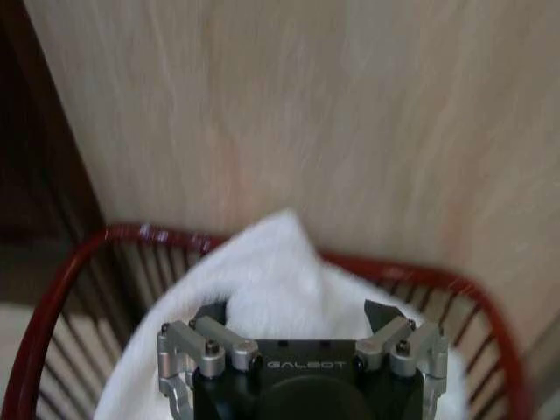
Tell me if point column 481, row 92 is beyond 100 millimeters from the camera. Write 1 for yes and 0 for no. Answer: 1
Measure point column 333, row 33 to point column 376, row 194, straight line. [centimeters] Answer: 11.4 centimeters
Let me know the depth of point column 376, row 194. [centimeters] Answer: 26.3 centimeters
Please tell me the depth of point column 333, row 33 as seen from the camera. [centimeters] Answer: 20.6 centimeters
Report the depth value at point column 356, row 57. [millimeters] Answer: 211 millimeters
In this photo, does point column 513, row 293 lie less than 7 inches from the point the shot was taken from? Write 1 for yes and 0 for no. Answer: 0
